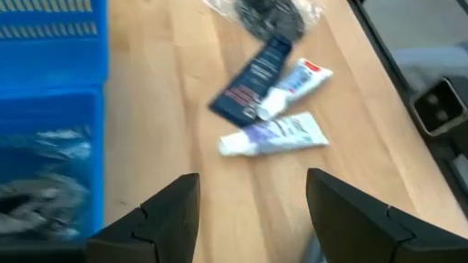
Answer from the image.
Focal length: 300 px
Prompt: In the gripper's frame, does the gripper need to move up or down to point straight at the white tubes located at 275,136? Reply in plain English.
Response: To aim directly at the white tubes located at 275,136, the end effector must shift, in its own frame, down.

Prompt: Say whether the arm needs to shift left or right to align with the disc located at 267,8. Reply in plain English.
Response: The disc located at 267,8 is positioned to the gripper's right.

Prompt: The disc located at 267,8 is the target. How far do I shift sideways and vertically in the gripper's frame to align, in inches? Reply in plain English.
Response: To center the disc located at 267,8 on the tool axis, the gripper moves 1.5 in right and 2.7 in up.

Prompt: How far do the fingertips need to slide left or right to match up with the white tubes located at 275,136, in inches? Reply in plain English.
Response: Laterally, the white tubes located at 275,136 lies away from the gripper tips by 1.3 in right.

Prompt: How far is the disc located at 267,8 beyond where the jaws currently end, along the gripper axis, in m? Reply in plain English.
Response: The approach depth from the fingertips to the disc located at 267,8 is about 0.262 m.

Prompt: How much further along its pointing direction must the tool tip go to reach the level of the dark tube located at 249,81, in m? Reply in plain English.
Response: Depth-wise, along the approach, the dark tube located at 249,81 lies in front of the fingers by 0.179 m.

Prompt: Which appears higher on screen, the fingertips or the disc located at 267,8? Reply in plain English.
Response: The disc located at 267,8 is higher in the shot.

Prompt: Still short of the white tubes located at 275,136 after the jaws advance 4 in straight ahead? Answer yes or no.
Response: Yes

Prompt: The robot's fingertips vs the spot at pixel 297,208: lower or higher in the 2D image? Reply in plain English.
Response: In the 2D image, the robot's fingertips appear higher than the spot at pixel 297,208.

